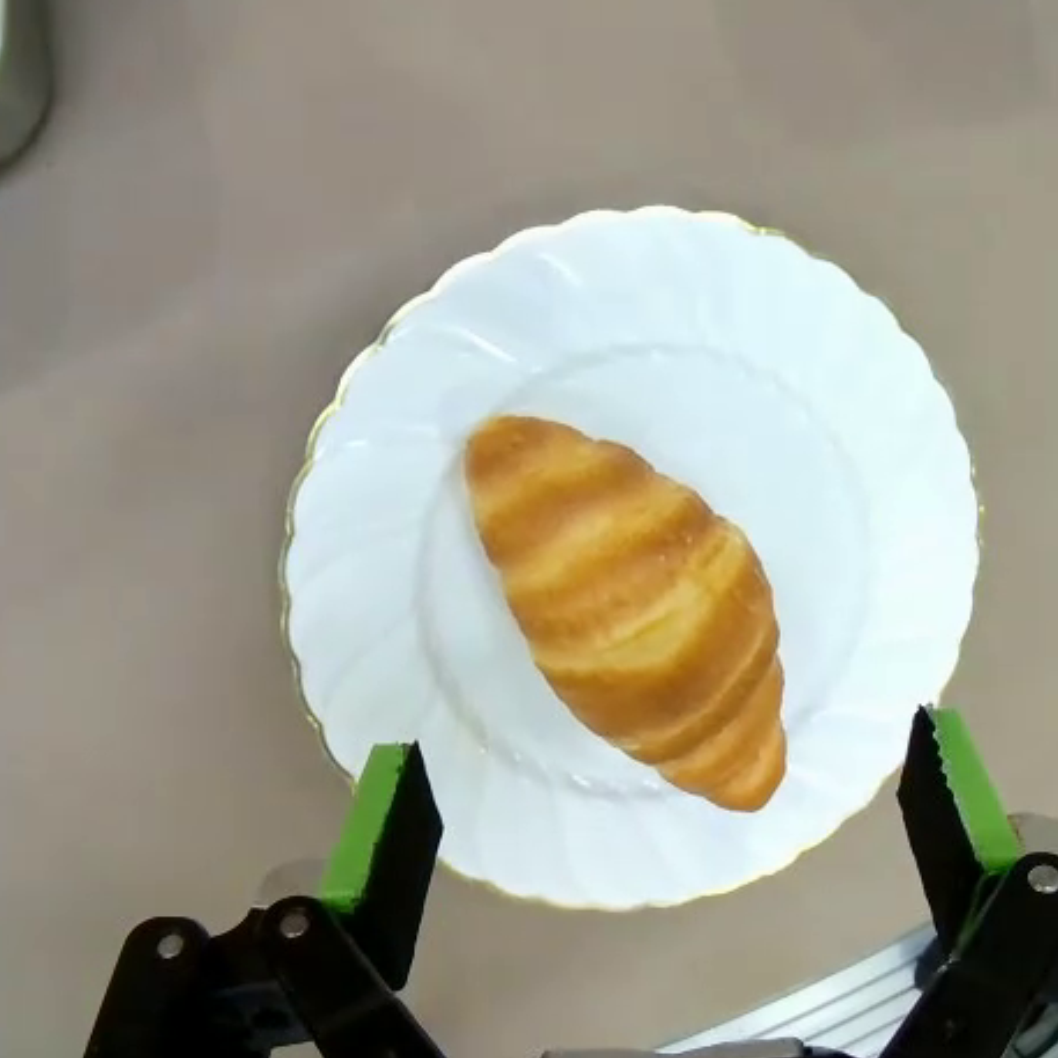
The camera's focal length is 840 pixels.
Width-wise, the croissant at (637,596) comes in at 2.7in.
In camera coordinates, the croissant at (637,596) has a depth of 8.6in.
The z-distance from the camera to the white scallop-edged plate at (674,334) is 9.4in.
